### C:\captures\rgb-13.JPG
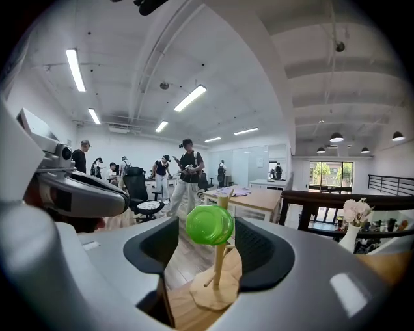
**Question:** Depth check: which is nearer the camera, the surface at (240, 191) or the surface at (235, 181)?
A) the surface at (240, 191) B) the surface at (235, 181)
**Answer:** A

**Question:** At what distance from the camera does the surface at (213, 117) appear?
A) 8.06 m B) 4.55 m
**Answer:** B

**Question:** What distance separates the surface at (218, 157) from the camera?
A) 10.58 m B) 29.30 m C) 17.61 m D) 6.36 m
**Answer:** D

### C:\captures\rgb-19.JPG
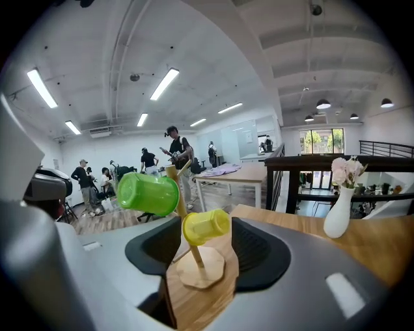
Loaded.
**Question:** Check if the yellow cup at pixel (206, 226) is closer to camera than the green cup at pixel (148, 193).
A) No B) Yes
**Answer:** A

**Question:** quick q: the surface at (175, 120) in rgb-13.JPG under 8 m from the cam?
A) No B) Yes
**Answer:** B

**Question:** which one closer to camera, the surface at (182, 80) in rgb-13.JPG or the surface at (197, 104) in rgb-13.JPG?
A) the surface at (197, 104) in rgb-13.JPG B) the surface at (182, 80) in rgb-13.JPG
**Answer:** B

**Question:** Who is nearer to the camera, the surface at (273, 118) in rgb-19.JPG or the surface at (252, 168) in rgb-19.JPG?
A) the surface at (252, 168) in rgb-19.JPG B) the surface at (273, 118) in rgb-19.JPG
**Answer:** A

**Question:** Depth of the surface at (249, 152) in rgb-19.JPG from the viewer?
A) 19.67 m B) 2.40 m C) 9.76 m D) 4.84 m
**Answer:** D

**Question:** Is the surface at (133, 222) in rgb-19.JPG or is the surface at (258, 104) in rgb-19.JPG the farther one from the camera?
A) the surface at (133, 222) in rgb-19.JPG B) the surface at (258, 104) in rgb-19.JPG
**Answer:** B

